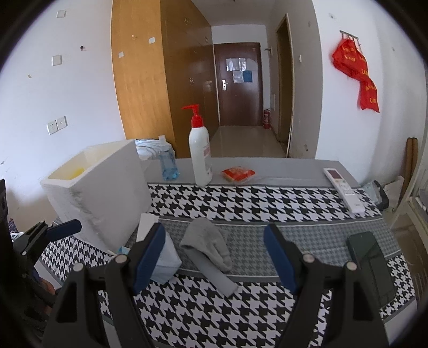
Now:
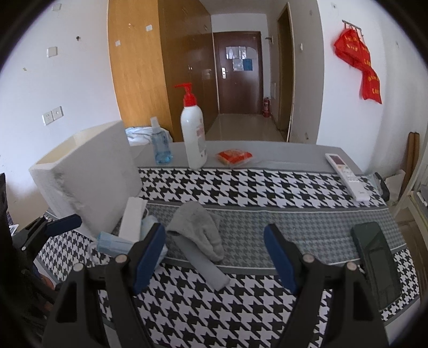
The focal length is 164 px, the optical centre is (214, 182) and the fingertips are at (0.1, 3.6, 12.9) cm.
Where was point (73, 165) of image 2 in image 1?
[90, 184]
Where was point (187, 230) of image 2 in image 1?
[199, 244]
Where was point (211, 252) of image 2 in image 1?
[221, 263]
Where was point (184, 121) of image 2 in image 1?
[192, 141]
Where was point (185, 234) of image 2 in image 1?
[198, 247]
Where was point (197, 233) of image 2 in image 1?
[208, 247]
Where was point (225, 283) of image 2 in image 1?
[234, 290]
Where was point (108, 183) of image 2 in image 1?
[122, 200]
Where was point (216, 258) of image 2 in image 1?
[225, 268]
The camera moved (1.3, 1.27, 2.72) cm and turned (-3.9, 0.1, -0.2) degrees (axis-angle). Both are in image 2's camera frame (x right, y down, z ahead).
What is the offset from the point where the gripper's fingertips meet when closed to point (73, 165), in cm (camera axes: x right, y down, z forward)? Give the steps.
Match in image 1: (90, 184)
Lens distortion: too large to triangulate
Depth by eye ≈ 16.5 cm
Right of the camera ≈ -19.5 cm
Down from the camera ≈ -2.3 cm
From the fingertips = (right, down, depth) − fingertips = (-19.5, -2.3, 16.5) − (0.1, 3.6, 12.9) = (-19.6, -5.9, 3.6) cm
Between the fingers? no
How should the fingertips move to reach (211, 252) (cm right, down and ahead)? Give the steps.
Match in image 1: (221, 263)
Lens distortion: small
With the camera's turn undone = (221, 263) rotated by (3.9, -0.1, 0.2) degrees = (220, 250)
Parallax in x = 220 − 211 = 9 px, too small to triangulate
Depth by eye ≈ 18.9 cm
Right of the camera ≈ -0.3 cm
Down from the camera ≈ 8.6 cm
From the fingertips = (right, down, depth) − fingertips = (-0.3, 8.6, 18.9) − (0.1, 3.6, 12.9) = (-0.4, 5.0, 6.0) cm
Between the fingers? no
